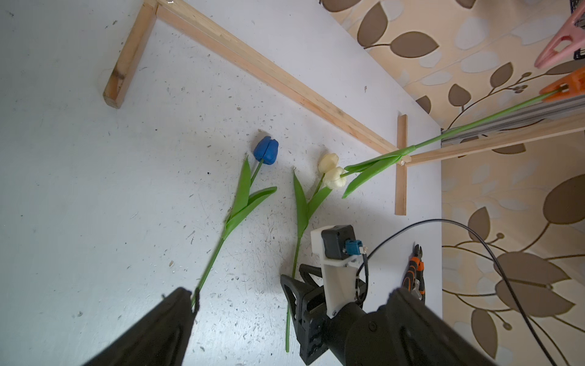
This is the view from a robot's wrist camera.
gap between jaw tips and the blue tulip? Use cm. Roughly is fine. 25
